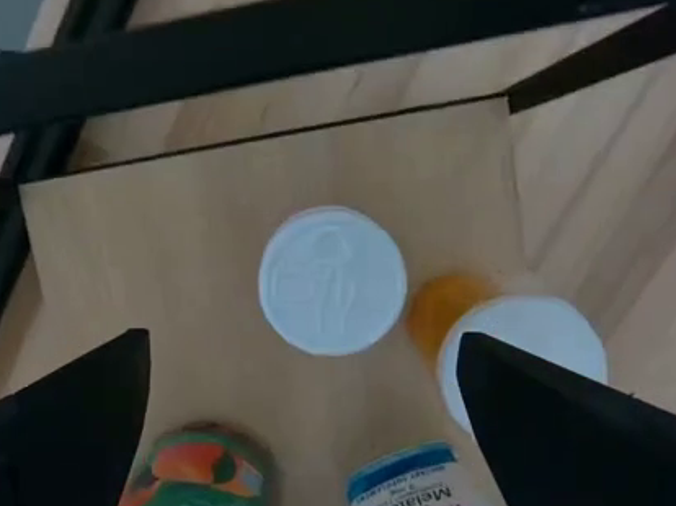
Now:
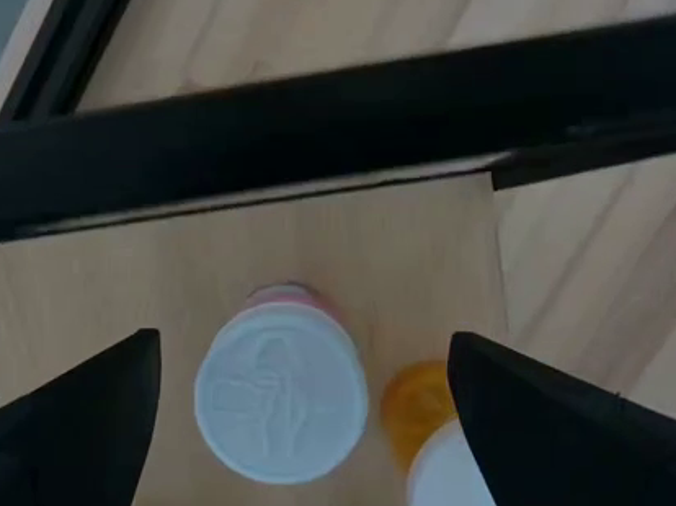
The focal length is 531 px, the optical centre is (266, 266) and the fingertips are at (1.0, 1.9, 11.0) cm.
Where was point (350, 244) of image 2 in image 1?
[379, 169]
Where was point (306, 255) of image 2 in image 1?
[339, 180]
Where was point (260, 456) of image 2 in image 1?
[315, 332]
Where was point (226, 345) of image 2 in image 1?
[286, 239]
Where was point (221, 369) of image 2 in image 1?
[283, 259]
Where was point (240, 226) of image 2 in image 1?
[278, 156]
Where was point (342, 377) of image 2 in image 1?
[385, 263]
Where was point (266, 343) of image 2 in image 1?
[321, 236]
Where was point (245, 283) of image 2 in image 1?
[284, 206]
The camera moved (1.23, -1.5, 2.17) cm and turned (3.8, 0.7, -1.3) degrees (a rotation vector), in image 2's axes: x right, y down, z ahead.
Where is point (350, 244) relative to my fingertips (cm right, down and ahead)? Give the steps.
In image 1: (379, 169)
Lens distortion: small
With the camera's turn undone = (379, 169) rotated by (-3.8, -0.7, 1.3) degrees = (373, 208)
Disparity in y = 208 - 244 = -36 px
Pixels from centre = 208 - 266 = -58 px
Depth = (focal length * move down - pixels from centre * move ahead) / disparity = (531 * (-1.5) - (-58) * 2.17) / (-36) = (-796.5 - (-125.86)) / (-36) = -670.64 / (-36) = 18.6 cm
Right of the camera = (x - centre x) * depth / focal length = (350 - 266) * 18.6 / 531 = 2.9 cm
Down from the camera = (y - centre y) * depth / focal length = (244 - 266) * 18.6 / 531 = -0.8 cm
Offset = (right, down, depth) - fingertips = (2.9, -0.8, 18.6) - (1.0, 1.9, 11.0) = (1.9, -2.7, 7.6) cm
Is that point where the fingertips would close? no
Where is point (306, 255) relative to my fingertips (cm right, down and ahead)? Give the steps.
In image 1: (339, 180)
Lens distortion: small
With the camera's turn undone = (339, 180) rotated by (-3.8, -0.7, 1.3) degrees = (333, 217)
Disparity in y = 217 - 255 = -38 px
Pixels from centre = 217 - 266 = -49 px
Depth = (focal length * move down - pixels from centre * move ahead) / disparity = (531 * (-1.5) - (-49) * 2.17) / (-38) = (-796.5 - (-106.33)) / (-38) = -690.17 / (-38) = 18.2 cm
Right of the camera = (x - centre x) * depth / focal length = (306 - 266) * 18.2 / 531 = 1.4 cm
Down from the camera = (y - centre y) * depth / focal length = (255 - 266) * 18.2 / 531 = -0.4 cm
Offset = (right, down, depth) - fingertips = (1.4, -0.4, 18.2) - (1.0, 1.9, 11.0) = (0.4, -2.3, 7.2) cm
Is that point where the fingertips would close? no
